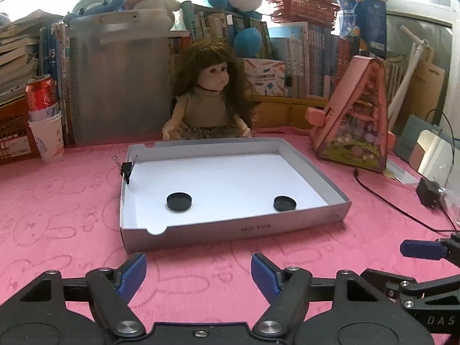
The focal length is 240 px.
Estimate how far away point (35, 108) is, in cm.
36.4
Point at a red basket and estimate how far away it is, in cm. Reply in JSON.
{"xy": [318, 11], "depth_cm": 47.7}
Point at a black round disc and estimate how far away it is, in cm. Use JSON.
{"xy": [179, 201], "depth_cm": 32.8}
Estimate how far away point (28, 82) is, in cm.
33.7
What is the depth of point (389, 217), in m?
0.317
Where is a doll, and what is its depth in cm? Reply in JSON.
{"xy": [209, 83], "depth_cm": 43.8}
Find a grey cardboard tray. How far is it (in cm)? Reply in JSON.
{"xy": [233, 179], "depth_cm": 39.1}
